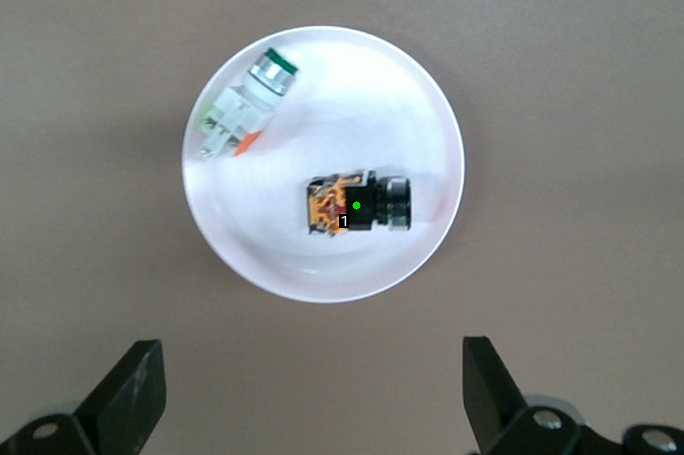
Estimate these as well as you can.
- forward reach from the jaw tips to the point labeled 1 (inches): 6.5
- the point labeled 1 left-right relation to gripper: right
